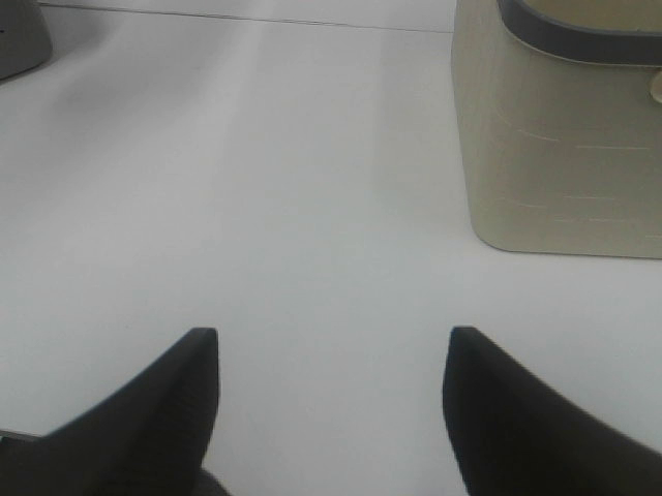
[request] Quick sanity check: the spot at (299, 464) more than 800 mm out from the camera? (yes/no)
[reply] No.
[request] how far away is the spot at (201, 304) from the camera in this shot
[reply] 41.6 cm.
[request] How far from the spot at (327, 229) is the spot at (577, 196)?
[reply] 20.4 cm.
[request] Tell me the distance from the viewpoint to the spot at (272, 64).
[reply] 63.9 cm.
